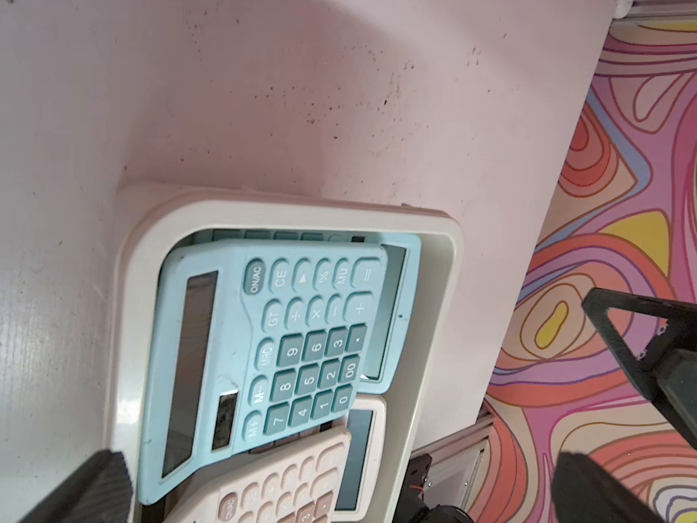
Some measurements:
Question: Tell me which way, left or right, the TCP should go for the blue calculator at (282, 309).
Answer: left

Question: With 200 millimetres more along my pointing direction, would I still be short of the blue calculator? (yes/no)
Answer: no

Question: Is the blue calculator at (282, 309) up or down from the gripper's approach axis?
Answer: down

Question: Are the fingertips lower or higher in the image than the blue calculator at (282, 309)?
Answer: lower

